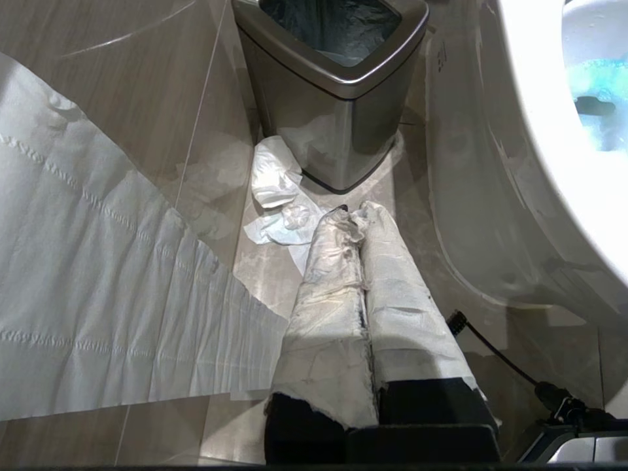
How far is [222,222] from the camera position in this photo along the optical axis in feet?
2.130

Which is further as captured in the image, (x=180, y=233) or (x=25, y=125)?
(x=180, y=233)

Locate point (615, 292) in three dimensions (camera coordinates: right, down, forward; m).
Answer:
(0.224, 0.042, 0.317)

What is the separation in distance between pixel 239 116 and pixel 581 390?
29.18 inches

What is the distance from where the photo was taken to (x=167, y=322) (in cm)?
25.8

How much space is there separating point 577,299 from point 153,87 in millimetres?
427

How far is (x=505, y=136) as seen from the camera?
1.287 feet

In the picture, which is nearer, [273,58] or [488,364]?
[273,58]

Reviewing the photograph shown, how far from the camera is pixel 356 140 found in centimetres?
65.2

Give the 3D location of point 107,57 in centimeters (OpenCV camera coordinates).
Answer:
(-14.4, -12.5, 30.3)

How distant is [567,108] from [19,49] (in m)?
0.378

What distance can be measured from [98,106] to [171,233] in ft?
0.380

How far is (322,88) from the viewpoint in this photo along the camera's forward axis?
0.546m

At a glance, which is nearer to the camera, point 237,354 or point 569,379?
point 237,354

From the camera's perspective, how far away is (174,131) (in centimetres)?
44.0

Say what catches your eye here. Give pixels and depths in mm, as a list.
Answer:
- paper sheet (37, 275): 146 mm

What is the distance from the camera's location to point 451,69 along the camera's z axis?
2.429 ft

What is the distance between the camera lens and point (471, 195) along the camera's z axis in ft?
2.243
